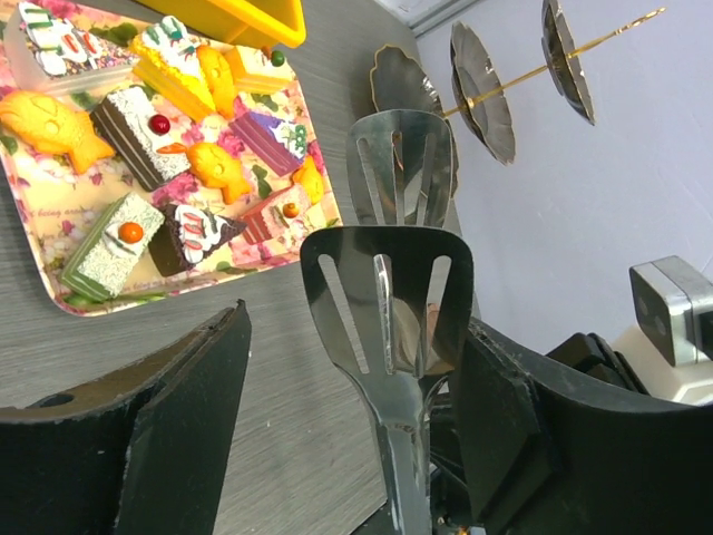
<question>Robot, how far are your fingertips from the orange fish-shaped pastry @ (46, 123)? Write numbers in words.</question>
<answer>Twenty-four centimetres.</answer>
